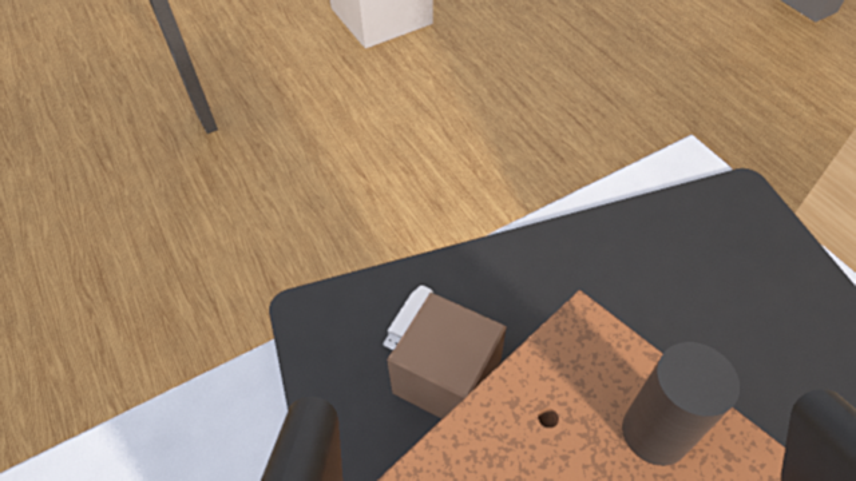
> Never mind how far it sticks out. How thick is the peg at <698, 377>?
~22 mm
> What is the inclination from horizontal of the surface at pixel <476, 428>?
~0 deg
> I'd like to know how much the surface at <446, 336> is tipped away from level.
~0 deg
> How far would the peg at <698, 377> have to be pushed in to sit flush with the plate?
~44 mm
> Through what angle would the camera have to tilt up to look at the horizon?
~54 deg
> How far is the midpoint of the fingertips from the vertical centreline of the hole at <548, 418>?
~51 mm
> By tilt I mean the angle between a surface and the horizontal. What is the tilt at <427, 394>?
~90 deg
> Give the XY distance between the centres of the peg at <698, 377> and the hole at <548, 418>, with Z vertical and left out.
~36 mm
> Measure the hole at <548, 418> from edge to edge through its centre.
~7 mm
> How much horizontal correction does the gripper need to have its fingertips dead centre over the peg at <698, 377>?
~69 mm
